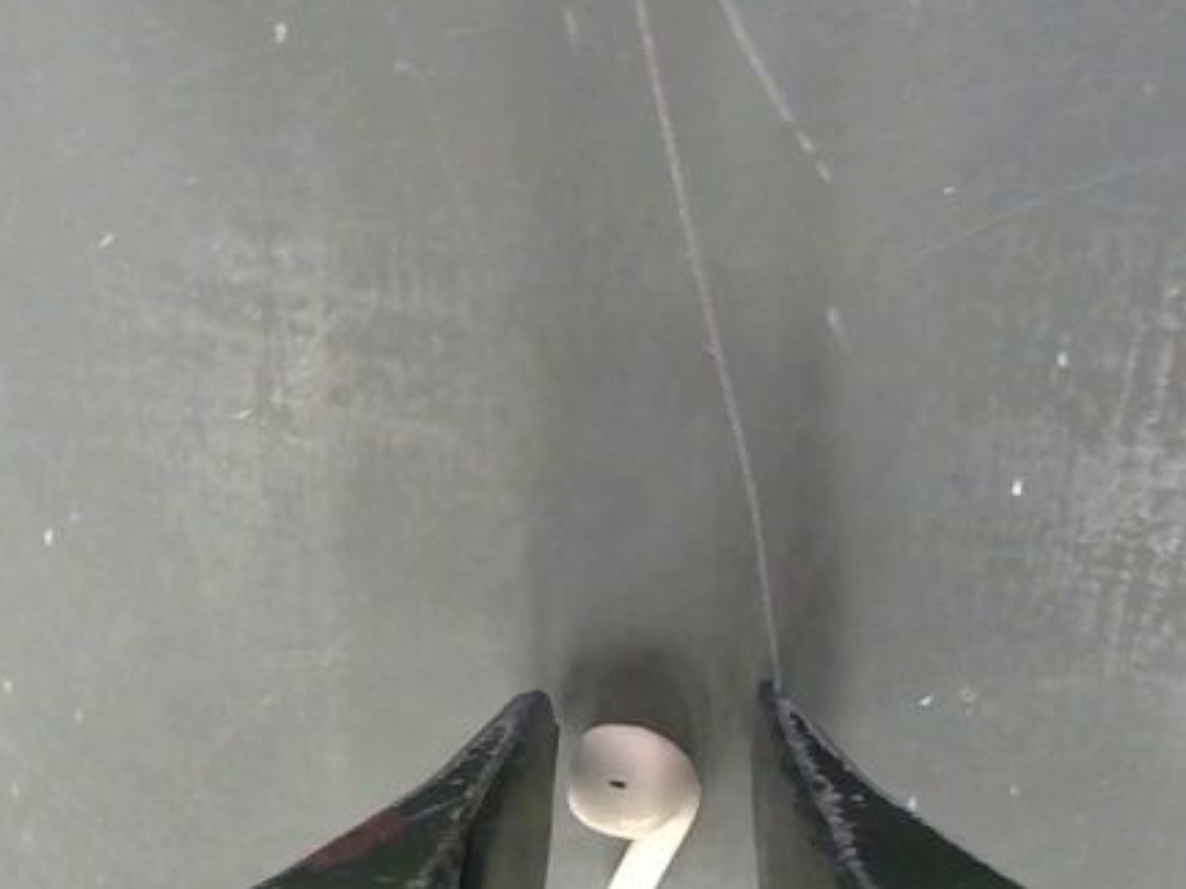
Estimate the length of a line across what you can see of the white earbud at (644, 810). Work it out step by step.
True size ≈ 1.5 cm
Opposite edges: (596, 829), (699, 790)
Size in pixels = √((699 - 596)² + (829 - 790)²) = 110 px
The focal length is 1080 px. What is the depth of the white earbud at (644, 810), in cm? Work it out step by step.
Distance from the camera = focal length × true size / size in pixels = 1080 × 1.5 / 110 = 14.7 cm
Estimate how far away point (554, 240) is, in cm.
13.6
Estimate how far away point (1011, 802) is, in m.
0.151
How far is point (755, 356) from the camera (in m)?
0.137
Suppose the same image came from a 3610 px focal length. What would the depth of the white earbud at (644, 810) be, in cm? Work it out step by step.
Distance from the camera = focal length × true size / size in pixels = 3610 × 1.5 / 110 = 49.2 cm
